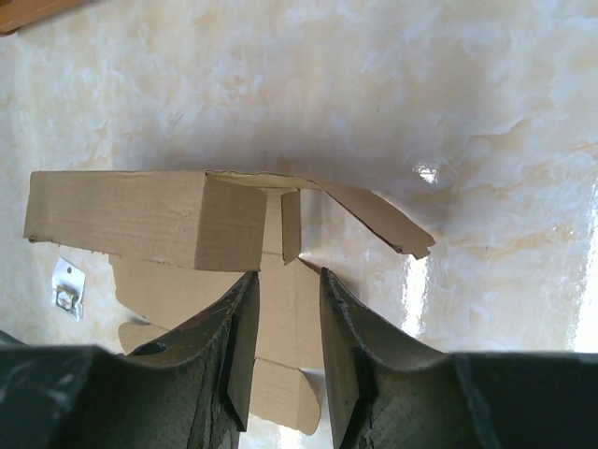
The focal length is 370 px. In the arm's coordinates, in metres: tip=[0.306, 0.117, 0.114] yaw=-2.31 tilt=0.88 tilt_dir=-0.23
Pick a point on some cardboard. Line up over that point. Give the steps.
Cardboard: at (212, 224)
Going straight down, the gripper lands at: (372, 241)
Offset right in the image ≈ -0.054 m
Offset up in the image ≈ 0.016 m
Image right, in the arm's axes = (cos(yaw), sin(yaw)) = (cos(-2.31), sin(-2.31)) = (-0.674, -0.739)
Image up, in the arm's axes = (-sin(yaw), cos(yaw)) = (0.739, -0.674)
Move = offset right × image right + offset up × image up = -0.054 × (-0.674, -0.739) + 0.016 × (0.739, -0.674) = (0.048, 0.029) m
Target = tip + move = (0.306, 0.117) + (0.048, 0.029) = (0.354, 0.146) m
Distance to move = √(0.048² + 0.029²) = 0.056 m
Lined up already (within 0.02 m)? 0.056 ≥ 0.02, so no
